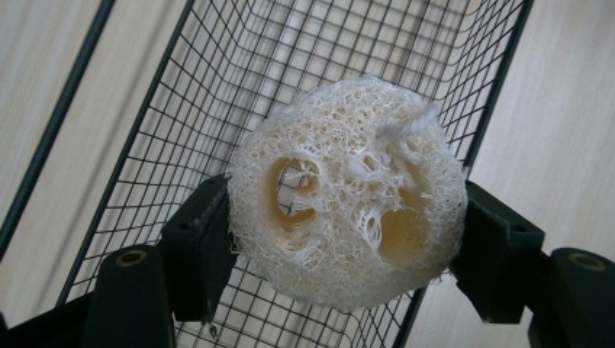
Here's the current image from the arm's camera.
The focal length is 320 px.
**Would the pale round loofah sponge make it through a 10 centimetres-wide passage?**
Yep

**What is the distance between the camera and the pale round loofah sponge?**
7.8 centimetres

